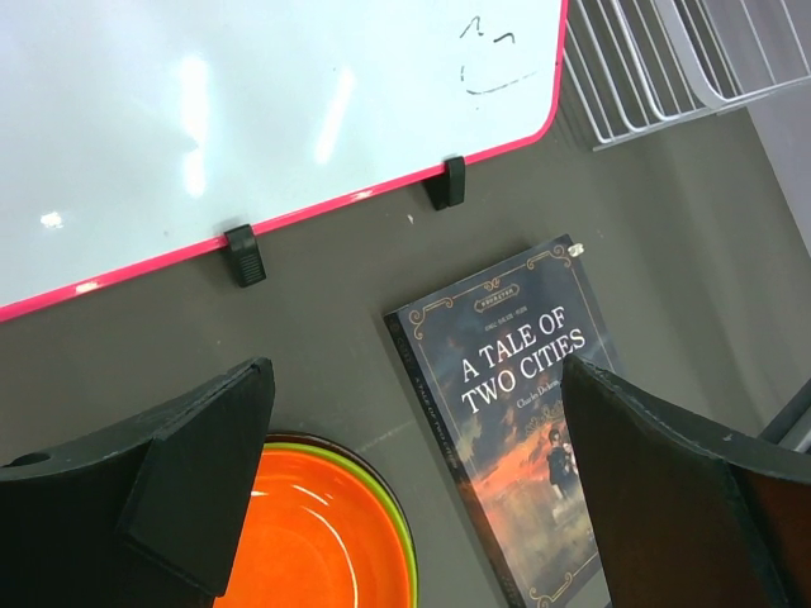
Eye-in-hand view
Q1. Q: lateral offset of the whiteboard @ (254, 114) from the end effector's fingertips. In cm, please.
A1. 7.5 cm to the left, more or less.

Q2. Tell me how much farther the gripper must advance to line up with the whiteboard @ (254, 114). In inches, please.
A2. Around 5.2 in to go.

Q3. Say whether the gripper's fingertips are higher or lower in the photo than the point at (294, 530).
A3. The gripper's fingertips are higher in the photo.

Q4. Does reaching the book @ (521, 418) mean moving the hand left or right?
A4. The book @ (521, 418)? right.

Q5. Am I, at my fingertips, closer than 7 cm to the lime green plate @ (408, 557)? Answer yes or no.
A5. no

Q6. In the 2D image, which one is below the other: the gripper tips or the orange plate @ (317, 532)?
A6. In the 2D image, the orange plate @ (317, 532) is below the gripper tips.

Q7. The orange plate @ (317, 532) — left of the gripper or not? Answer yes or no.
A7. yes

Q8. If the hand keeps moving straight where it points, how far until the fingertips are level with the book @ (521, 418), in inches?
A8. 2.6 in more.

